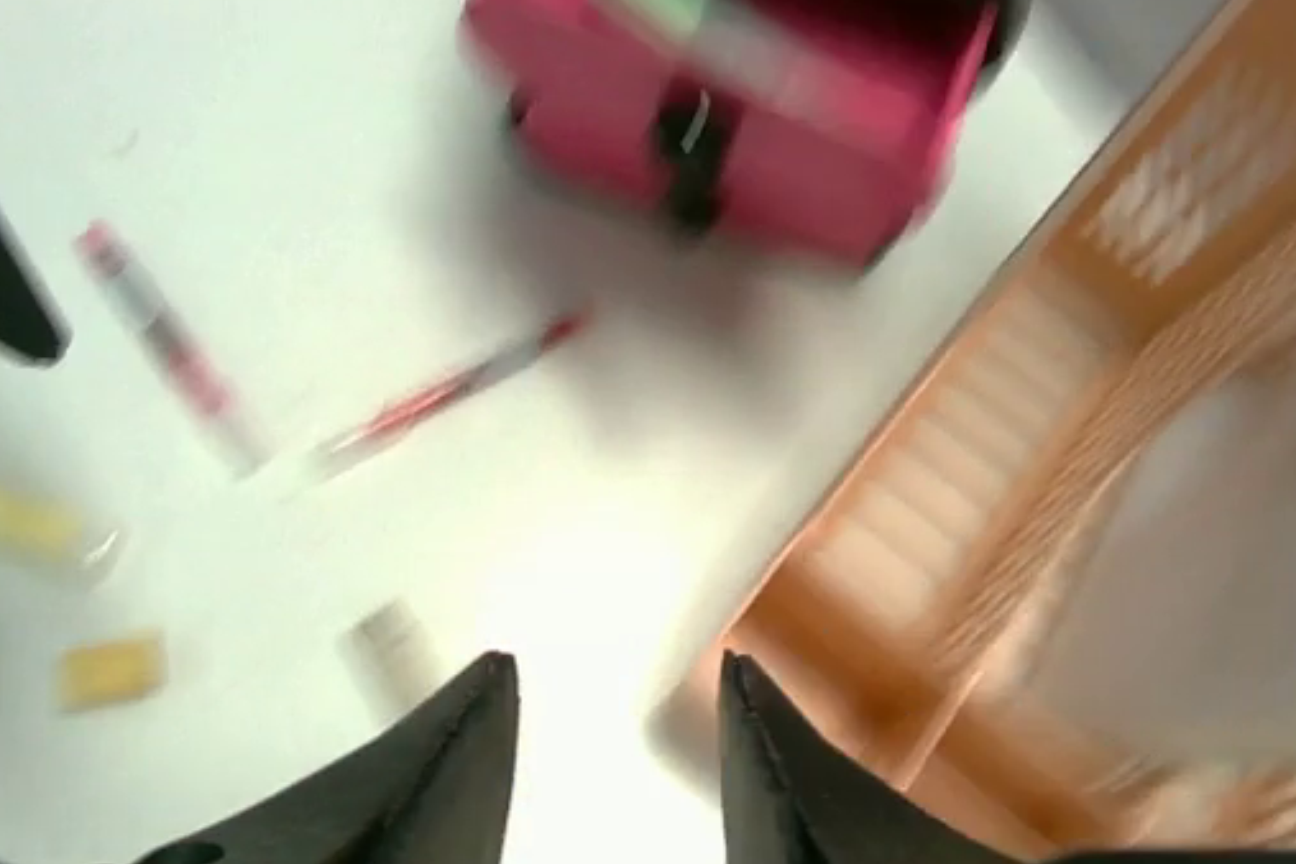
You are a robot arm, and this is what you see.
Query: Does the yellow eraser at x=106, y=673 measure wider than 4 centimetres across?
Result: no
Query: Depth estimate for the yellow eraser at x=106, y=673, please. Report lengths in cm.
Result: 39.7
